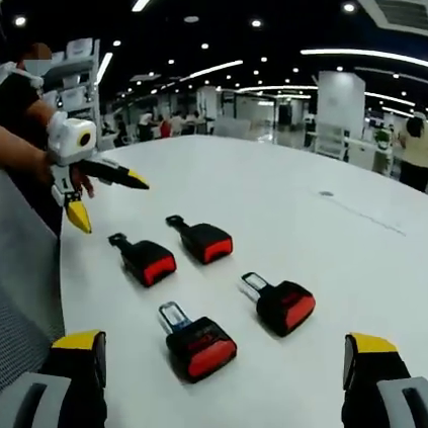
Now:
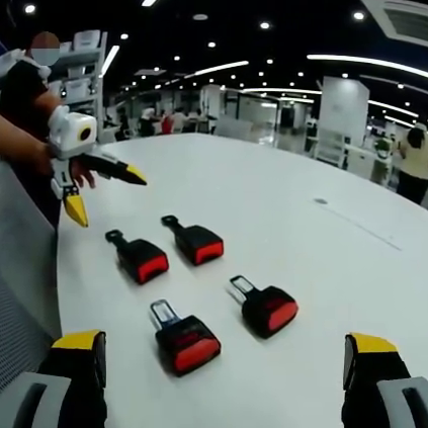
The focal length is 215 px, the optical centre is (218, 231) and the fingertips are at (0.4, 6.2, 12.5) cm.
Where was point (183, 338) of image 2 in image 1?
[196, 341]
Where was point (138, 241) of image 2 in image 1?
[142, 242]
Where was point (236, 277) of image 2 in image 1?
[248, 274]
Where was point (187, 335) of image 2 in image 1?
[200, 338]
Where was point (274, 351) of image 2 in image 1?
[293, 349]
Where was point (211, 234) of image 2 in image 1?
[219, 231]
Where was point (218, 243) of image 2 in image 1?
[226, 240]
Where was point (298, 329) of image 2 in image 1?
[317, 324]
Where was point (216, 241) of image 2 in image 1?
[224, 238]
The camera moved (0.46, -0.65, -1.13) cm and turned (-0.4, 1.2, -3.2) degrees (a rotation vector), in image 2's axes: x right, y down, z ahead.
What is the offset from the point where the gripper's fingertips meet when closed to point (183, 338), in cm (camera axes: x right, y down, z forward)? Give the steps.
Same point in image 1: (196, 341)
Lens distortion: too large to triangulate
Estimated depth ≈ 17.5 cm
Right of the camera ≈ -3.1 cm
Down from the camera ≈ 9.6 cm
Offset = (right, down, depth) - fingertips = (-3.1, 9.6, 17.5) - (0.4, 6.2, 12.5) = (-3.5, 3.4, 5.0) cm
Would closing now pinch that exact spot? no
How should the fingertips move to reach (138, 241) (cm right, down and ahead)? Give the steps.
Same point in image 1: (142, 242)
Lens distortion: small
With the camera's turn undone = (142, 242) rotated by (0.4, -1.2, 3.2) degrees = (136, 236)
Shift in y = 236 - 241 = -5 px, too small to triangulate
Estimated depth ≈ 30.5 cm
Right of the camera ≈ -11.9 cm
Down from the camera ≈ 1.4 cm
Offset = (right, down, depth) - fingertips = (-11.9, 1.4, 30.5) - (0.4, 6.2, 12.5) = (-12.3, -4.8, 18.0) cm
Would closing now pinch that exact spot? no
